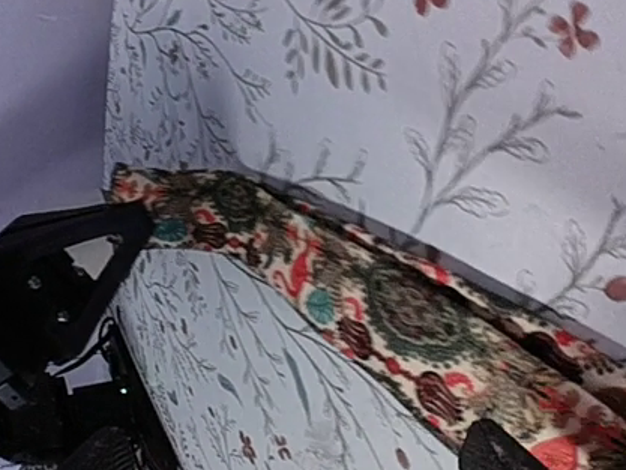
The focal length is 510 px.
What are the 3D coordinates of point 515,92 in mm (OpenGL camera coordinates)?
(48, 32, -110)

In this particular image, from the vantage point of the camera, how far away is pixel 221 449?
31.2 centimetres

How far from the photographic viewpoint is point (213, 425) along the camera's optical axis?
31.6cm

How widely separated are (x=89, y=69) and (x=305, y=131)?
424mm

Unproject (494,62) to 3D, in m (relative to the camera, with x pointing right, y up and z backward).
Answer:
(0.044, 0.041, -0.114)

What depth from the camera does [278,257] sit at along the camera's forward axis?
0.19 metres

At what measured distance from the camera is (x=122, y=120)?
41.8cm

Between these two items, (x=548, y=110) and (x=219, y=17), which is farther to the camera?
(x=219, y=17)

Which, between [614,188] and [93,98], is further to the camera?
[93,98]

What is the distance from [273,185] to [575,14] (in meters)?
0.14

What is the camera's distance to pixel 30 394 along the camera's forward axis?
0.20 meters

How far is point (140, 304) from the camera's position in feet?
1.43

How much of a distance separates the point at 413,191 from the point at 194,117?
171mm

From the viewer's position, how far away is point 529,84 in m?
0.11

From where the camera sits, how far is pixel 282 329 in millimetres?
219

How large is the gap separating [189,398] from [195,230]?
0.596ft

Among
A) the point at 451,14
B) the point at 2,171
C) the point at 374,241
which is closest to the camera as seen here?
the point at 451,14

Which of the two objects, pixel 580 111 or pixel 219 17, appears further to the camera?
pixel 219 17

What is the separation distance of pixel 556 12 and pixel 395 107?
0.06 meters

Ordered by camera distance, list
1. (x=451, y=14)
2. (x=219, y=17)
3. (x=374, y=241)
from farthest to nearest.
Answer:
1. (x=219, y=17)
2. (x=374, y=241)
3. (x=451, y=14)

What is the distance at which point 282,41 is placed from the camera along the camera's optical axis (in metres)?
0.19

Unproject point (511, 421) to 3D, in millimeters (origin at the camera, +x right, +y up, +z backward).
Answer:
(46, -44, -109)

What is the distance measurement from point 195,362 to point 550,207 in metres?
0.27
